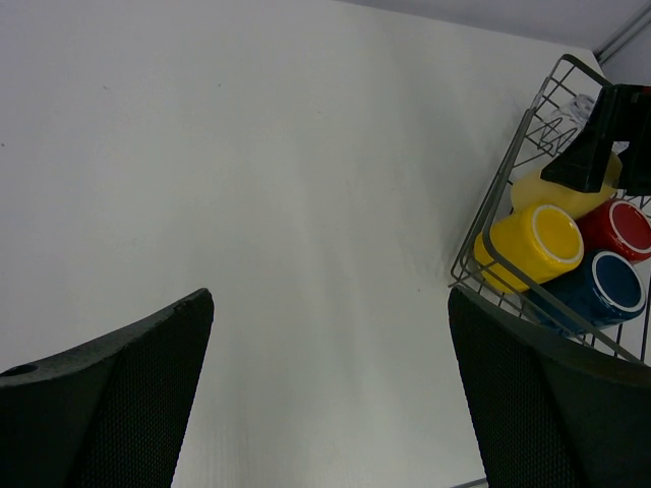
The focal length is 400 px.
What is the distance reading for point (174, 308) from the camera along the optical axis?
0.392 feet

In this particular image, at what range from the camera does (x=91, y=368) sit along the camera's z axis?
0.255 ft

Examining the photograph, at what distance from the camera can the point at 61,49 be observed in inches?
17.95

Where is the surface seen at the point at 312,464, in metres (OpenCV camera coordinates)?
(-0.017, 0.202, 0.367)

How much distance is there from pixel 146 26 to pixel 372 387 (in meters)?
0.520

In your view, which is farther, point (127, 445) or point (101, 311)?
point (101, 311)

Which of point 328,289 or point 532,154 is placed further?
point 532,154

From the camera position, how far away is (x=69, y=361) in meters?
0.083

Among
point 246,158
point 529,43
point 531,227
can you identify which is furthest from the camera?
point 529,43

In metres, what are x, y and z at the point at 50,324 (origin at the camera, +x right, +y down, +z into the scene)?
(-0.247, 0.069, 0.346)

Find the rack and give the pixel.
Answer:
[499, 202]

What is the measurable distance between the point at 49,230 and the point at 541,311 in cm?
53.4

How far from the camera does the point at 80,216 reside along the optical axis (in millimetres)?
390

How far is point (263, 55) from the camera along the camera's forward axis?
547mm

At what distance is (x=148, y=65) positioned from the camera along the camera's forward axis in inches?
19.01

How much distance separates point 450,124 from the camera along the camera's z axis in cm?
60.5

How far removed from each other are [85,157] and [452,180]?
0.451 meters

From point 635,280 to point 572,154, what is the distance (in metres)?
0.160
